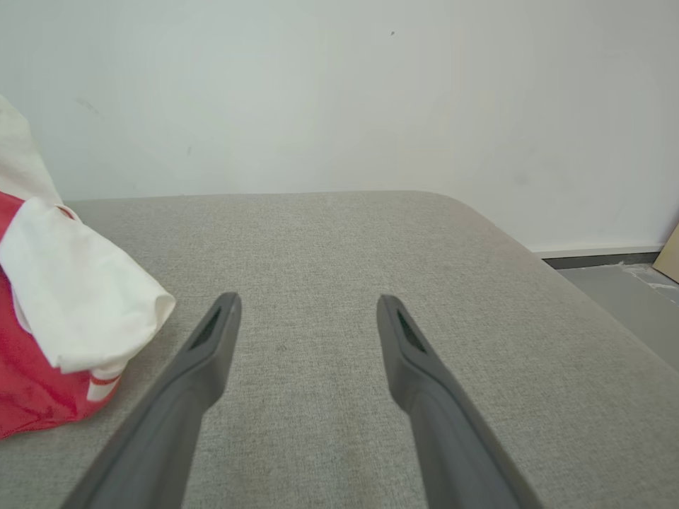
Give the depth of the point at (322, 360) relative to the camera. Answer in a sentence. Answer: Judging by eye, the point at (322, 360) is 21.7 centimetres from the camera.
Give the depth of the point at (267, 148) relative to the camera. Answer in a sentence. Answer: Judging by eye, the point at (267, 148) is 66.2 centimetres from the camera.
Give the depth of the point at (455, 287) relative to the camera. Answer in a sentence. Answer: Judging by eye, the point at (455, 287) is 30.1 centimetres from the camera.
Give the depth of the point at (607, 249) relative to the camera. Answer in a sentence. Answer: Judging by eye, the point at (607, 249) is 101.5 centimetres from the camera.
Give the depth of the point at (95, 423) relative to the camera. Answer in a sentence. Answer: Judging by eye, the point at (95, 423) is 16.7 centimetres from the camera.
Give the depth of the point at (552, 143) relative to the camera. Answer in a sentence. Answer: Judging by eye, the point at (552, 143) is 79.3 centimetres from the camera.
